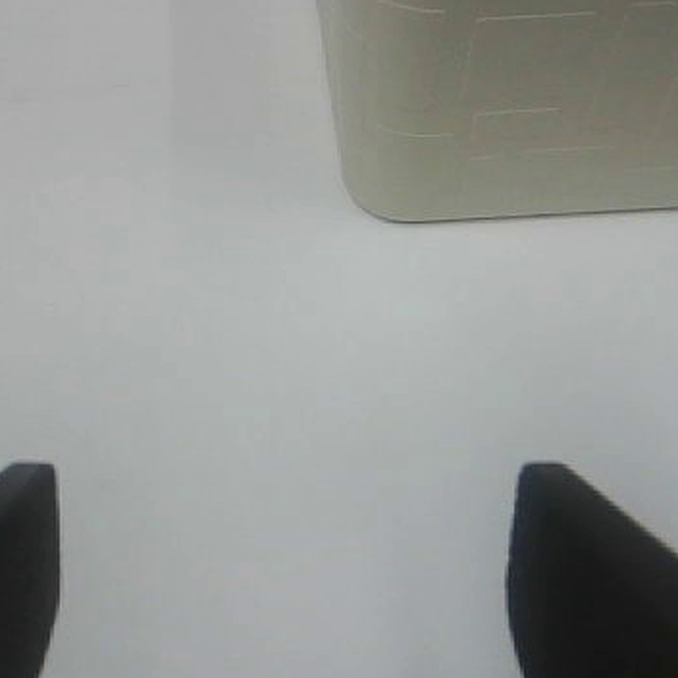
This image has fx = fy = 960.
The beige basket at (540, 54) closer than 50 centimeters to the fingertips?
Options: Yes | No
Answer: Yes
